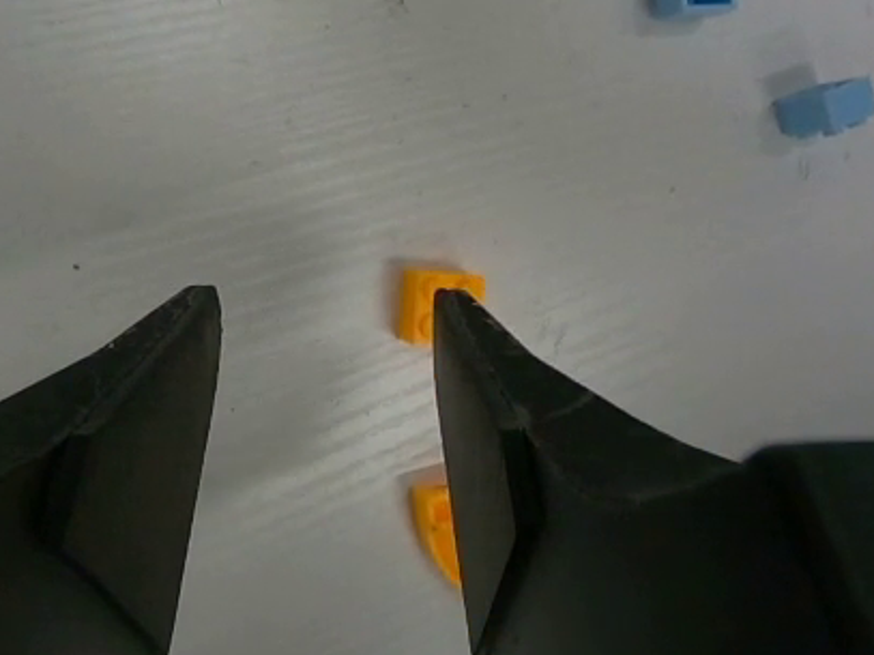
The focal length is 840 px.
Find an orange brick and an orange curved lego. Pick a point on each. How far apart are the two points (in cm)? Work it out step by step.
Orange brick: at (415, 318), depth ≈ 18.0 cm
Orange curved lego: at (430, 497), depth ≈ 18.3 cm
Difference across the image ≈ 3.9 cm
Depth difference = 18.3 - 18.0 = 0.3 cm
Straight-line distance = √(difference across the image² + depth difference²) = √(3.9² + 0.3²) = 3.9 cm
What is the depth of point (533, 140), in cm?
19.7
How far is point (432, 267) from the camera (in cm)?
18.9
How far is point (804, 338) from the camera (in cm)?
22.1
